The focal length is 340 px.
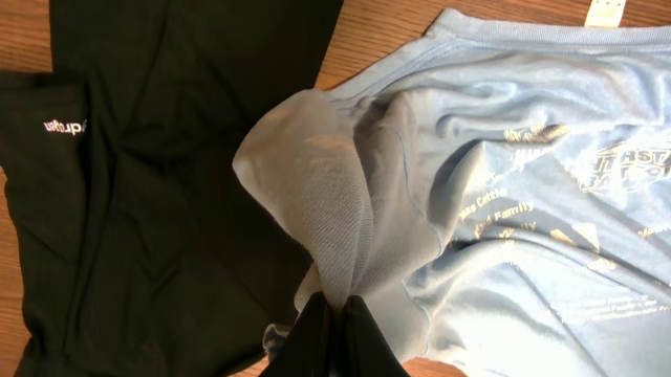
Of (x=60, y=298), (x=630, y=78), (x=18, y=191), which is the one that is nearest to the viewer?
(x=630, y=78)

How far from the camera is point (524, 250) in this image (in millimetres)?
304

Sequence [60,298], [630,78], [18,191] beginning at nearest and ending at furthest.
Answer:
[630,78] → [18,191] → [60,298]

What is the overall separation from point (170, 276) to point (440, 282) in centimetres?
25.9

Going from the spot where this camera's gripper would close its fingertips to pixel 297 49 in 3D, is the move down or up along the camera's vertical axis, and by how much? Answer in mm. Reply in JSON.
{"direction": "up", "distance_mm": 151}

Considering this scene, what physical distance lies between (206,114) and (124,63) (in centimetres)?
8.1

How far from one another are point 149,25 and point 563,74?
0.34 metres

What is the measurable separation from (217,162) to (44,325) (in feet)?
0.84

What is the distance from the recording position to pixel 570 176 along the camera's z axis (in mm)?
296

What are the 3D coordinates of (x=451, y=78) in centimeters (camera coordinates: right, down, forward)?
(9.6, -9.3, 28.3)

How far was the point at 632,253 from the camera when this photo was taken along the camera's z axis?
309mm

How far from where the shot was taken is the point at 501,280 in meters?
0.32

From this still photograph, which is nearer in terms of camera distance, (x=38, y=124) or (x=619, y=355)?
(x=38, y=124)

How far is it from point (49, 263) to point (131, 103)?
0.18 meters

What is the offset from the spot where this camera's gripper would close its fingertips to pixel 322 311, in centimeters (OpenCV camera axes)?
(-0.2, -0.5, -1.5)

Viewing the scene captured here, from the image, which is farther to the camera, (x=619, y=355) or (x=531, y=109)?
(x=619, y=355)

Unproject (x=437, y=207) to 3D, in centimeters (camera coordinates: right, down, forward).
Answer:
(8.8, 1.6, 29.6)

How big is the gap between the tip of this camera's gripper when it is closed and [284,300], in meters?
0.26

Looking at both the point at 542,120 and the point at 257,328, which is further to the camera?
the point at 257,328

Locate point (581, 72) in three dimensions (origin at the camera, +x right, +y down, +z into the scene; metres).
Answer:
(0.198, -0.095, 0.273)

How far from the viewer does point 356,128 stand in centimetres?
29.1

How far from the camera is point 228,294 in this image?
0.34m

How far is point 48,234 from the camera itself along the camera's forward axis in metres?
0.32

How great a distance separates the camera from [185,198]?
1.030ft

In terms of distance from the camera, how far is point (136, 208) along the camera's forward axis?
0.32 metres

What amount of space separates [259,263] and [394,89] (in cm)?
20.3

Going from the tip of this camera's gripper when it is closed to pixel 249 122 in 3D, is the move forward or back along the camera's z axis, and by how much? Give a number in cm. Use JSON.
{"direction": "forward", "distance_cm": 20.2}
